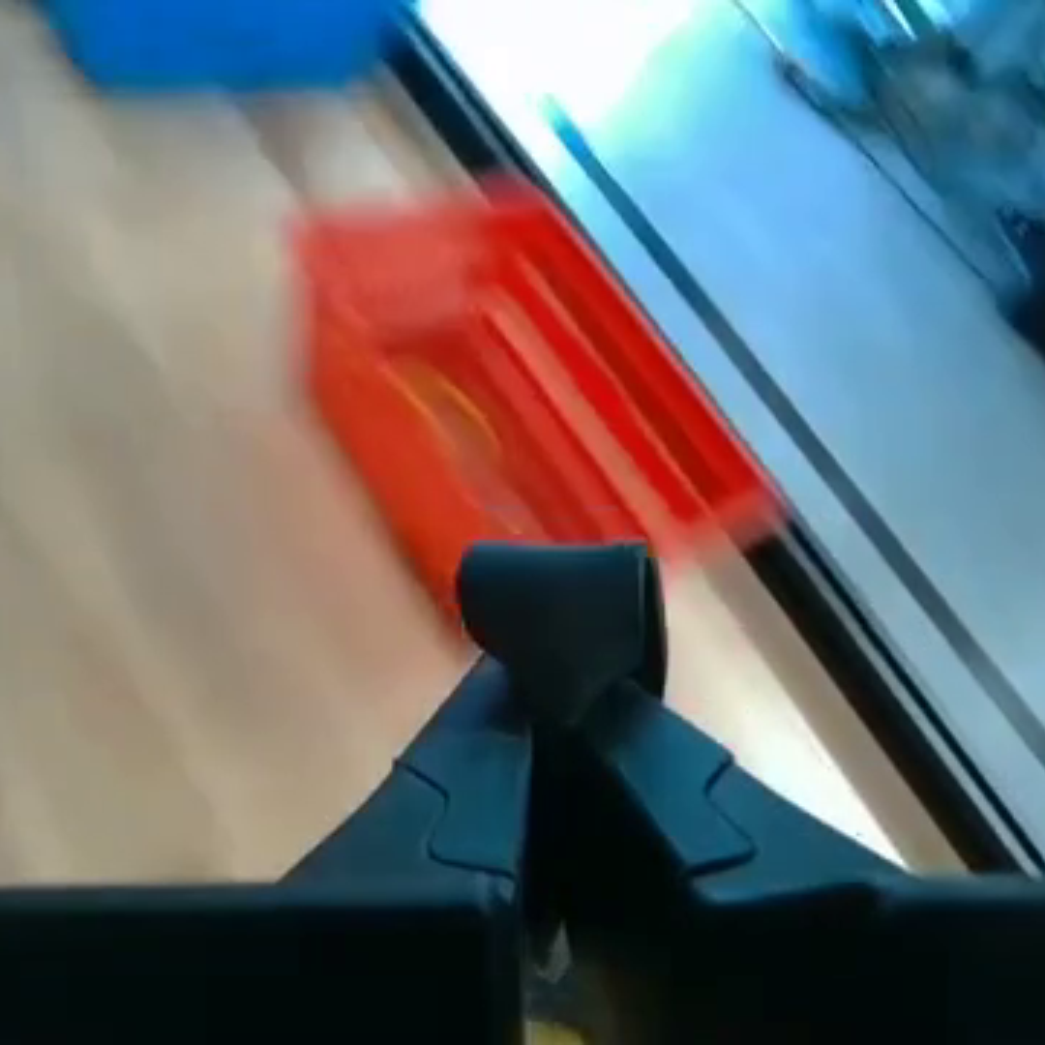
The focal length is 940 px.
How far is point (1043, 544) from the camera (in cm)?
209.6
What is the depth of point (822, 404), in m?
2.04
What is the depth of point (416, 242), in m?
0.33
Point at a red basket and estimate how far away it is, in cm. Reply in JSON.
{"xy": [518, 416], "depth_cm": 36.6}
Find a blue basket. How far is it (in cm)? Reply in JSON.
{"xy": [152, 44], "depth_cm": 36.5}
